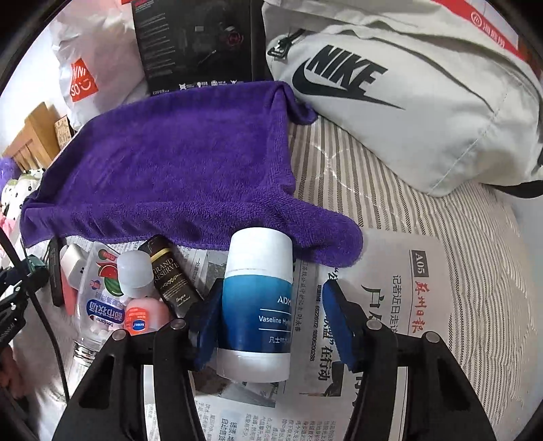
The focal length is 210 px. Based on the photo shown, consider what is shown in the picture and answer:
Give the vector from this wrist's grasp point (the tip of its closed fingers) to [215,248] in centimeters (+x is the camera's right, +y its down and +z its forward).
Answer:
(-4.1, -2.5, 0.5)

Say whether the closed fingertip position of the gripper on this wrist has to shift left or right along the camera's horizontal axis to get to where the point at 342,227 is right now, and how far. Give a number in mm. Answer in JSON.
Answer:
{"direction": "right", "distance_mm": 37}

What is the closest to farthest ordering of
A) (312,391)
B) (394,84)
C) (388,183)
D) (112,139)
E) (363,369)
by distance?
(363,369) < (312,391) < (394,84) < (388,183) < (112,139)

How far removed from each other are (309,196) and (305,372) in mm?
127

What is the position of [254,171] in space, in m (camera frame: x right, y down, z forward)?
(-0.018, -0.050, 0.169)

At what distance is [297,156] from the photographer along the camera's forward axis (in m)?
0.192

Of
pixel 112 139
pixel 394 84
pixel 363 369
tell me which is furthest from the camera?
pixel 112 139

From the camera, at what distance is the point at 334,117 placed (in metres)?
0.206

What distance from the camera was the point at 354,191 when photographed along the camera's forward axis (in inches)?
6.67

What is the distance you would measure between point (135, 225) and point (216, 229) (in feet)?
0.199

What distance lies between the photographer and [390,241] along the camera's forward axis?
0.133 m

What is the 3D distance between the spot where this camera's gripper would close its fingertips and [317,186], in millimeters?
91

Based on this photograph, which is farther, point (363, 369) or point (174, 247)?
point (174, 247)

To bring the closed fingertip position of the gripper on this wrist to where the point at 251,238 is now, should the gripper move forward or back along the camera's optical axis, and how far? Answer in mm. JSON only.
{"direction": "back", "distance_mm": 25}

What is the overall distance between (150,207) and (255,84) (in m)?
0.205

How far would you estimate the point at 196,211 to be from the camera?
0.108m

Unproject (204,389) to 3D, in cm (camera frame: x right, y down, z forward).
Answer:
(-4.1, 9.1, 8.9)

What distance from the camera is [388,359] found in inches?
2.05

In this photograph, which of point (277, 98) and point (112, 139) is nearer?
point (277, 98)

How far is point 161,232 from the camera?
0.403 feet

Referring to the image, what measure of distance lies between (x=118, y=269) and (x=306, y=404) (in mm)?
133

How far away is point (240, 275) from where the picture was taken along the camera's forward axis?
9.5 centimetres

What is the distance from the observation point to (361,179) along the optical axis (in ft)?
0.582

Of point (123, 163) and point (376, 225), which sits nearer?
point (376, 225)

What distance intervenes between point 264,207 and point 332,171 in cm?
10.3

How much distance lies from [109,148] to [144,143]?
7.1 cm

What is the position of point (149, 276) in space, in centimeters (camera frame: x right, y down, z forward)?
(-7.3, 2.6, 10.3)
